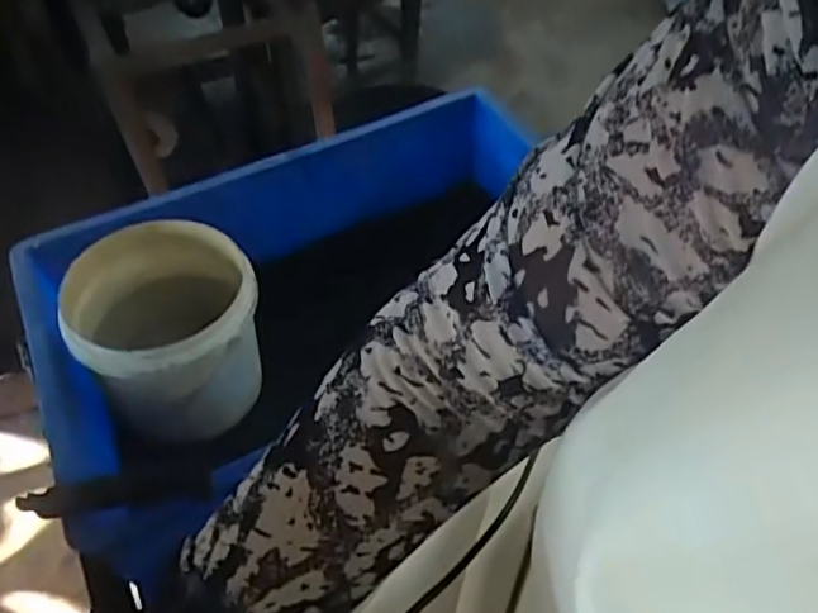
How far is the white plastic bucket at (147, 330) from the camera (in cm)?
66.1
